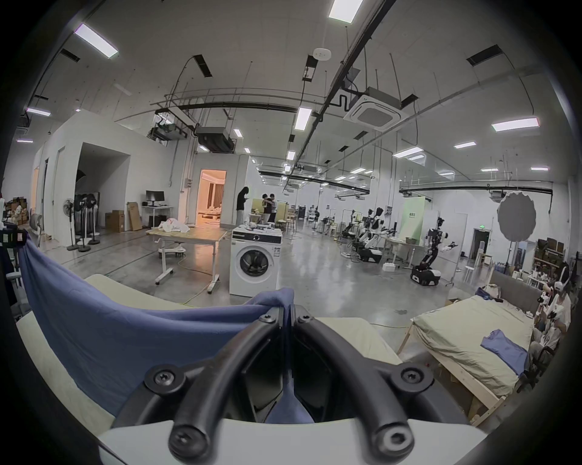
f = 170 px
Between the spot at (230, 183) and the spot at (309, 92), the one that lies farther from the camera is the spot at (230, 183).
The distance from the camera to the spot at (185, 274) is 7.5 ft.
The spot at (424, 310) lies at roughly 6.6 ft from the camera.
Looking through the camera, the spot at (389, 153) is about 20.0 ft away.
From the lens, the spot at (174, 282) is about 6.5 ft away.
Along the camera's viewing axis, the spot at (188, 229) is 6.6 ft out.
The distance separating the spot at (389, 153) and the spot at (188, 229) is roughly 25.2 ft.
